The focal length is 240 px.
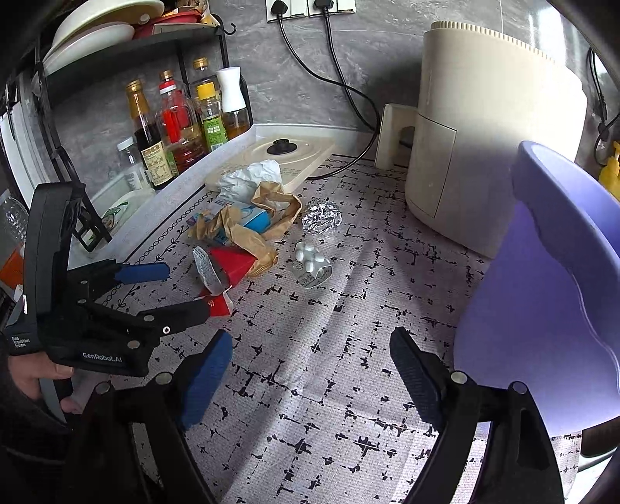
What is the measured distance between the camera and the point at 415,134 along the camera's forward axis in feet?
0.764

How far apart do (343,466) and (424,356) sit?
0.369ft

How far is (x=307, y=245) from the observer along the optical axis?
0.757 feet

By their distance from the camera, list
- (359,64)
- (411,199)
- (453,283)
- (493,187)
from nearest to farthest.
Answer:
(493,187), (453,283), (411,199), (359,64)

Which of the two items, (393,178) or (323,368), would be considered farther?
(393,178)

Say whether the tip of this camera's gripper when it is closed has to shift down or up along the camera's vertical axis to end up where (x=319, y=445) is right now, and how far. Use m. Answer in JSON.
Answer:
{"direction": "down", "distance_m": 0.091}

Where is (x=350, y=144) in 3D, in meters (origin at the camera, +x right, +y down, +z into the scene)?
(0.079, -0.239, 0.422)

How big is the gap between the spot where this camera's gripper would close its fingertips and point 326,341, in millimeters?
69

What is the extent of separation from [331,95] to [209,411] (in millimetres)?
515

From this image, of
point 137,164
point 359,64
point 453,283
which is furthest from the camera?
point 137,164

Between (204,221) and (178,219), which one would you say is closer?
(204,221)

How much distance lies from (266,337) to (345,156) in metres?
0.379

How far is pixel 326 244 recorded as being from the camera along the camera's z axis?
0.885ft

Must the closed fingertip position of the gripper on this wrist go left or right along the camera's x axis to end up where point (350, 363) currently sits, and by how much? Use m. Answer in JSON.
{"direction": "right", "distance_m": 0.031}

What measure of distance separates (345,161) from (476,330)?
37.8 centimetres

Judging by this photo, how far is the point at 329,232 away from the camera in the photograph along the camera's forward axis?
27.7 centimetres

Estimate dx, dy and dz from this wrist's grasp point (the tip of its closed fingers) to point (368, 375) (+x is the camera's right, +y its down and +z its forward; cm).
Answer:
(4.5, 4.9, 4.0)

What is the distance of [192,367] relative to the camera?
0.254ft

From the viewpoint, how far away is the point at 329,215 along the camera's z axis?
0.251m

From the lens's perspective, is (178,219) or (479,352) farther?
(178,219)

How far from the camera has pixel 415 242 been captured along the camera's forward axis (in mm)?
263

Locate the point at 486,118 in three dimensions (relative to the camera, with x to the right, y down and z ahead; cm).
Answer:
(15.8, -13.2, 13.7)

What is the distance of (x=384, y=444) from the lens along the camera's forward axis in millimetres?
130

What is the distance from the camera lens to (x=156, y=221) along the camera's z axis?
12.92 inches

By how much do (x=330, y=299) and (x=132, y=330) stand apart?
166 millimetres

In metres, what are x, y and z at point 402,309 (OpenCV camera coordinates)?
(0.084, 0.041, 0.206)

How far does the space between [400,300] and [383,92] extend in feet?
1.213
